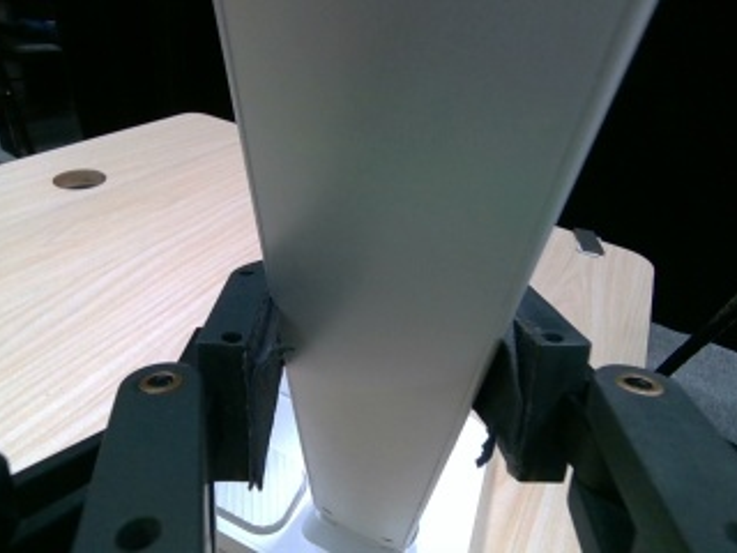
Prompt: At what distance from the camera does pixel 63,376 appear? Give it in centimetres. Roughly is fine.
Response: 28 cm

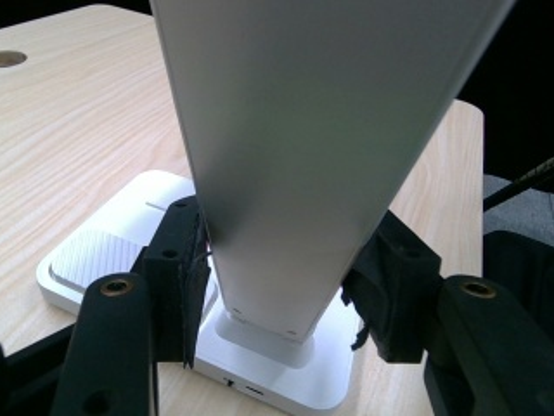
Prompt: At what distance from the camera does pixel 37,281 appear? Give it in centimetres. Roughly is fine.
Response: 18 cm

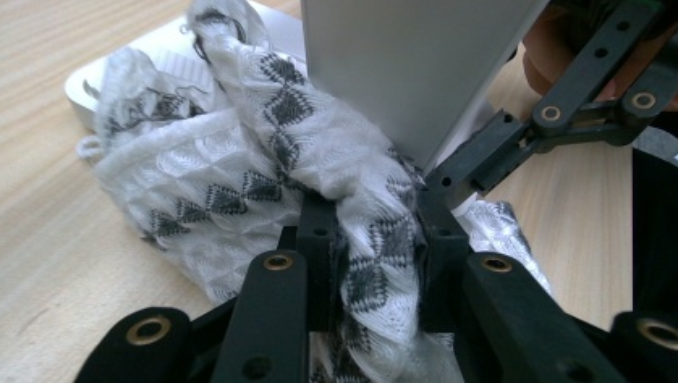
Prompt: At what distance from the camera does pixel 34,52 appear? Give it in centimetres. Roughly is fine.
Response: 17 cm

